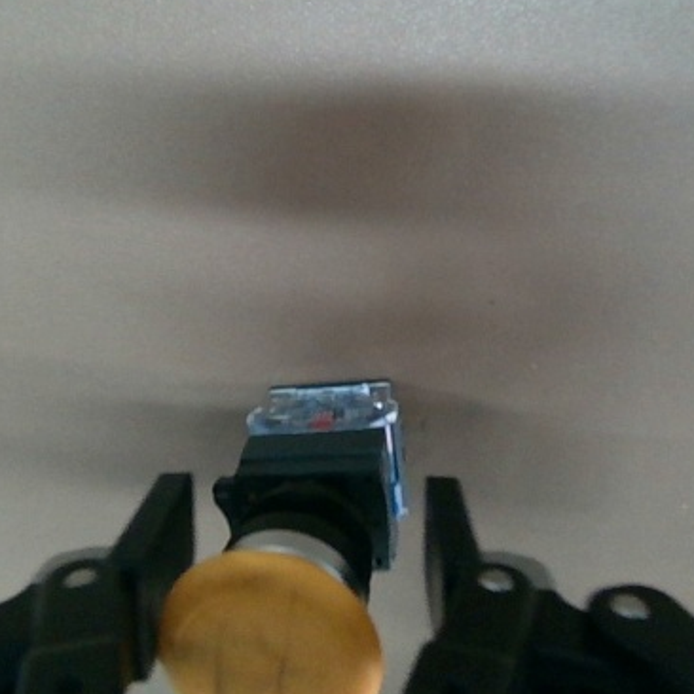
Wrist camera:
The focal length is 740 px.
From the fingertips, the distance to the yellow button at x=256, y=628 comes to 4.9cm.
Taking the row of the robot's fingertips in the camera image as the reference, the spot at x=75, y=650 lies below it.
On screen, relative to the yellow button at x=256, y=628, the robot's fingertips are higher.
